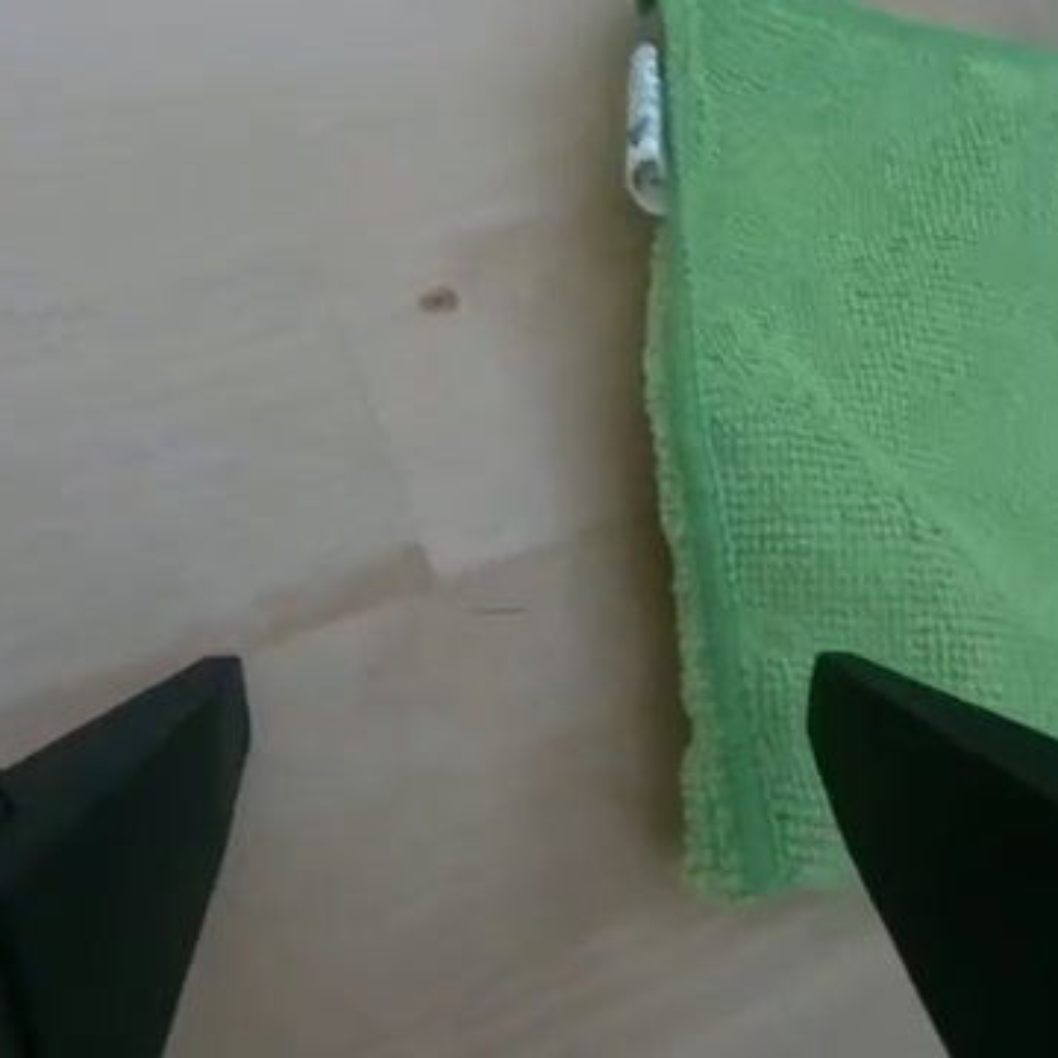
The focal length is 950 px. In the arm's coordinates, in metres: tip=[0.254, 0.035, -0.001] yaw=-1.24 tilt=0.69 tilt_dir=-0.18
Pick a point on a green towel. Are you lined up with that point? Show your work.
Green towel: pixel (1015, 342)
Going straight down, the gripper lands at: (486, 710)
Offset right in the image ~ 0.101 m
Offset up in the image ~ 0.065 m
Image right, in the arm's axes = (cos(yaw), sin(yaw)) = (cos(-1.24), sin(-1.24)) = (0.325, -0.946)
Image up, in the arm's axes = (-sin(yaw), cos(yaw)) = (0.946, 0.325)
Move = offset right * image right + offset up * image up = 0.101 * (0.325, -0.946) + 0.065 * (0.946, 0.325) = (0.094, -0.074) m
New position = tip + move = (0.254, 0.035) + (0.094, -0.074) = (0.348, -0.039) m
Distance to move = sqrt(0.094**2 + (-0.074)**2) = 0.120 m
Lined up (within 0.02 m)? 0.120 >= 0.02, so no
